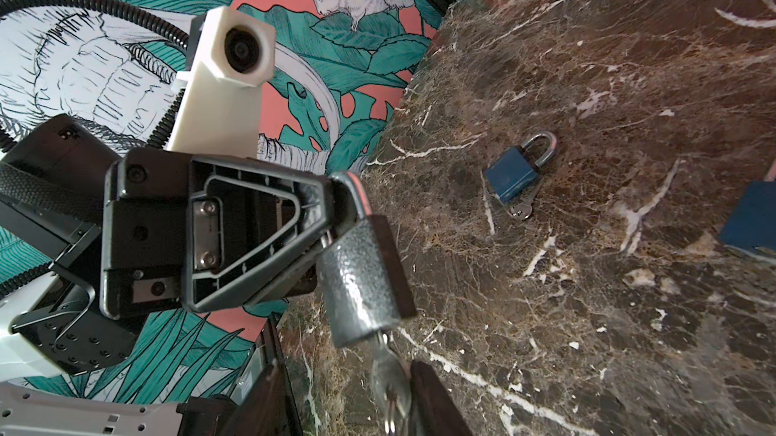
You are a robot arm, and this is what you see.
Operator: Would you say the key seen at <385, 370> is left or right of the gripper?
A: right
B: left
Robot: A
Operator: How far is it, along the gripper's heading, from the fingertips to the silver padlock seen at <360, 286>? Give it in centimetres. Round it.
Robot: 1 cm
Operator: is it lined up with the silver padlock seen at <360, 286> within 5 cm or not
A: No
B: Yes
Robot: B
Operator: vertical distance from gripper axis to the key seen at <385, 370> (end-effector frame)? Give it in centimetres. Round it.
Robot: 1 cm up
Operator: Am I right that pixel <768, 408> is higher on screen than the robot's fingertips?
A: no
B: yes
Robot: A
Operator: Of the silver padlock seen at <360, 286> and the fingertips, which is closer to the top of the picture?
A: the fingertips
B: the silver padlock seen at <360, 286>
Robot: B
